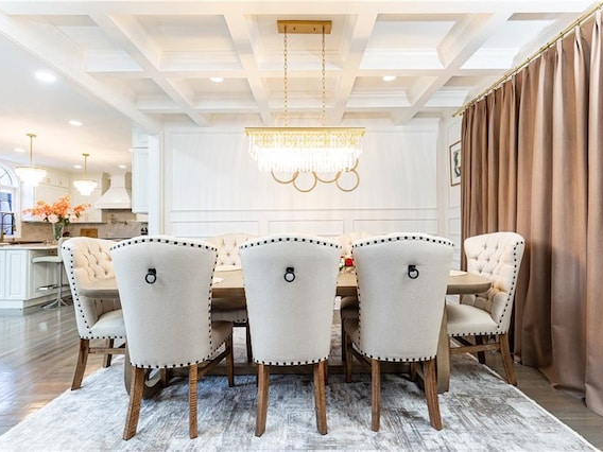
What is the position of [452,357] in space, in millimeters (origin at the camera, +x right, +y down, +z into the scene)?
(1218, 1055, 2651)

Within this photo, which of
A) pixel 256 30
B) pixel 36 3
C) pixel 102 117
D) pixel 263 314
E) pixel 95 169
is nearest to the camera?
pixel 263 314

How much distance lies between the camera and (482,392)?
204cm

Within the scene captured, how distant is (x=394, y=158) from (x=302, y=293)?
3531mm

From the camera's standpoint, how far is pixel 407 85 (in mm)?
3689

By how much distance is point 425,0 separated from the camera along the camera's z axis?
2037 millimetres

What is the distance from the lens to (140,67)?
288cm

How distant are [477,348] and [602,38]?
1.94 meters

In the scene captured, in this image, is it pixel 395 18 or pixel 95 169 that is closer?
pixel 395 18

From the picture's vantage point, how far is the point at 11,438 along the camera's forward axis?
162 cm

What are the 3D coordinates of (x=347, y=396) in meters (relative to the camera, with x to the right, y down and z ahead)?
(0.28, 1.04, 2.01)

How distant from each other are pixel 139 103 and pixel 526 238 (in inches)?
164

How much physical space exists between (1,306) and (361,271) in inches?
196

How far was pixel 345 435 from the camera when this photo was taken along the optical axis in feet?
5.31

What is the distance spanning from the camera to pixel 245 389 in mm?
2118

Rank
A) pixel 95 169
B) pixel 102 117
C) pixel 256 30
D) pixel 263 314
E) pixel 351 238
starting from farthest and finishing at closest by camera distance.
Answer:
pixel 95 169, pixel 102 117, pixel 351 238, pixel 256 30, pixel 263 314

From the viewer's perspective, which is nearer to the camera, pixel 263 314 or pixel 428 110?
pixel 263 314

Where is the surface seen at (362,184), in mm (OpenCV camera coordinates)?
(849, -584, 4573)

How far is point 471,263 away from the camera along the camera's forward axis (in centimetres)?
265

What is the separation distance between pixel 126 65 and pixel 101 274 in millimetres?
1890

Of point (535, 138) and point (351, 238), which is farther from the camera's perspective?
point (351, 238)

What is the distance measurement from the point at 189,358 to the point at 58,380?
139 centimetres

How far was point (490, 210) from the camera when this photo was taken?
3011 mm
